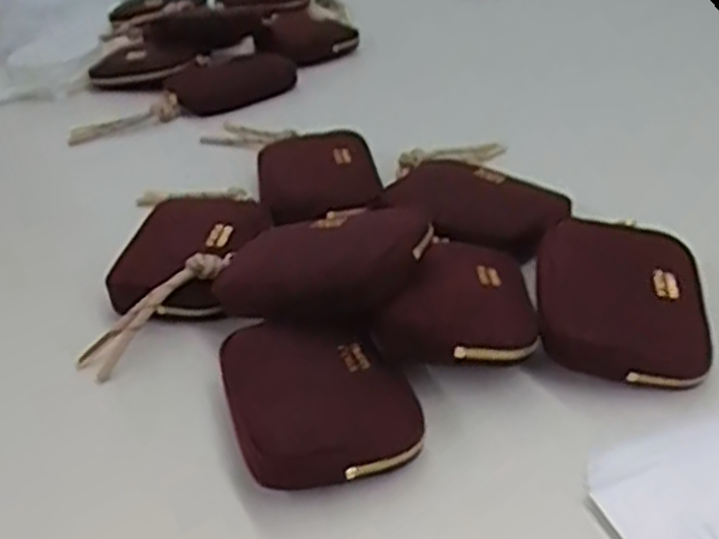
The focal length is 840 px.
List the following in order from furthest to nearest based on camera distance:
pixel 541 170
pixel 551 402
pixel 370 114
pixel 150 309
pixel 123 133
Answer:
pixel 541 170 > pixel 370 114 > pixel 123 133 > pixel 150 309 > pixel 551 402

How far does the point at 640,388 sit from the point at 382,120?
0.573 m

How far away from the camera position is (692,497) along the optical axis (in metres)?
0.343

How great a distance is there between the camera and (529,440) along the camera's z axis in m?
0.378

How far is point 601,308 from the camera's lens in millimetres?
427

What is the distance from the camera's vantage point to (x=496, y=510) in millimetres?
364

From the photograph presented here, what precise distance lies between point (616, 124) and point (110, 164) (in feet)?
2.090

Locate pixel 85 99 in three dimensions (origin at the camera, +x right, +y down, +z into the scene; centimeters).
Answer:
(-26.2, -16.3, 79.6)

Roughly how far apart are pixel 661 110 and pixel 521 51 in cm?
20.7

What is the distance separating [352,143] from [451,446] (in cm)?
28.5

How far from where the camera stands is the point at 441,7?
3.155 ft

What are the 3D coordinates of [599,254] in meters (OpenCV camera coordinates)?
(0.127, -0.008, 0.451)

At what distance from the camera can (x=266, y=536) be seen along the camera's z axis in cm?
39.7

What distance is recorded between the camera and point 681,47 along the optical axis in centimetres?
109.9

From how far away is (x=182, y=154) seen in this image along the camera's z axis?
2.691 ft

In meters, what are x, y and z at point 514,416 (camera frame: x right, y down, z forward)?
(0.071, 0.068, 0.388)

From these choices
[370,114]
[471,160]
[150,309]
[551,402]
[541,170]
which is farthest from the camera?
[541,170]

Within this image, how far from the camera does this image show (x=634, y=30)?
108.6cm

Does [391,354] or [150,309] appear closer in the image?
[391,354]

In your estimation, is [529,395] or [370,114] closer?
[529,395]

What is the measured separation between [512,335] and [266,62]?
48.5 centimetres

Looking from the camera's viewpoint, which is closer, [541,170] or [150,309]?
[150,309]

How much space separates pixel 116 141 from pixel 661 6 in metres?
0.728
